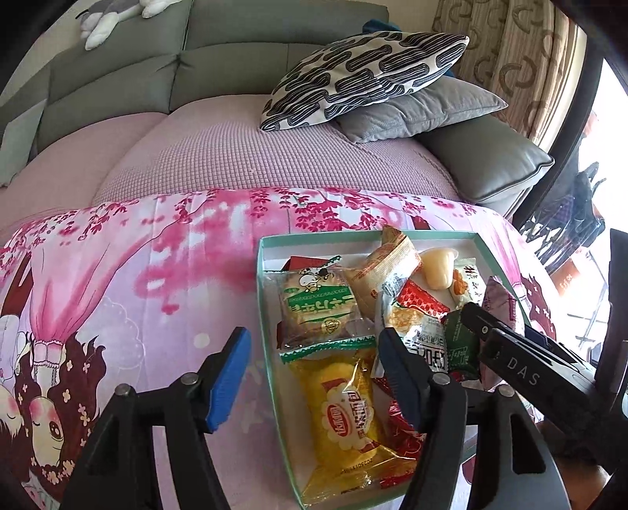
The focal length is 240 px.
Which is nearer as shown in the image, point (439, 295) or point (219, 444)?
point (219, 444)

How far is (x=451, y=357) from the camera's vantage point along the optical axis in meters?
0.162

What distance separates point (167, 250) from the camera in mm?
223

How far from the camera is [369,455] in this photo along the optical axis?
10.2 centimetres

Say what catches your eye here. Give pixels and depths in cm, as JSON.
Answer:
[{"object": "tray", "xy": [273, 314], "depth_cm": 19.7}]

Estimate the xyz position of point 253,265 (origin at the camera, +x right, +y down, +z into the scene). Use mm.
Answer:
(-58, -5, 230)

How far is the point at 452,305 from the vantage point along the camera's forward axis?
0.230 metres

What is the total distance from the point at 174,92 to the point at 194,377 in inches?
36.67

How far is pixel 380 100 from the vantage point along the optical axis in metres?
0.343

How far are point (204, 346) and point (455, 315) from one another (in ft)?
0.734

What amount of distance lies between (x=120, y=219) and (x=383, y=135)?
46.5 cm

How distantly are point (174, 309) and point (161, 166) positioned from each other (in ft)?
0.901

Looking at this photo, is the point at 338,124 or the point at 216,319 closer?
the point at 216,319

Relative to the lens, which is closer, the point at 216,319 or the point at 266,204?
the point at 216,319

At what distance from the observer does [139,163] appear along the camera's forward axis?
318mm

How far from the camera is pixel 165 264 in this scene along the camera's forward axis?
21.3 centimetres

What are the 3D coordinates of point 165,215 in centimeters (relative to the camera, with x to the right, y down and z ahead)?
(-17.9, -6.7, 24.9)

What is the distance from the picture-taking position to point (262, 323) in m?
0.171
